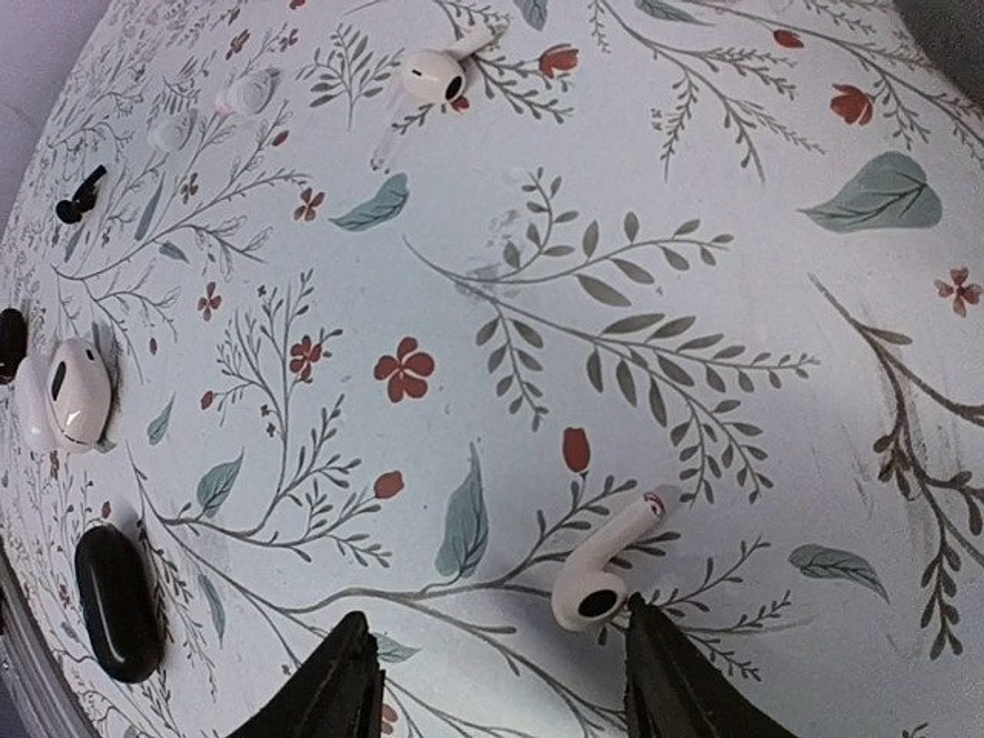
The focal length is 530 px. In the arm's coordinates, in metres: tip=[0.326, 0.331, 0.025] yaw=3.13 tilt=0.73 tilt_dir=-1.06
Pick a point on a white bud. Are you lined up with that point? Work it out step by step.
White bud: pixel (588, 574)
Where the gripper would land if it went straight down: (533, 611)
Gap right in the image: about 0.015 m
Gap up in the image: about 0.011 m
Image right, in the arm's axes = (cos(yaw), sin(yaw)) = (cos(3.13), sin(3.13)) = (-1.000, 0.012)
Image up, in the arm's axes = (-sin(yaw), cos(yaw)) = (-0.012, -1.000)
Move = gap right * image right + gap up * image up = 0.015 * (-1.000, 0.012) + 0.011 * (-0.012, -1.000) = (-0.015, -0.011) m
Goal = tip + move = (0.326, 0.331) + (-0.015, -0.011) = (0.311, 0.320) m
Length of the move = sqrt((-0.015)^2 + (-0.011)^2) = 0.019 m
Lined up (within 0.02 m)? 0.019 < 0.02, so yes
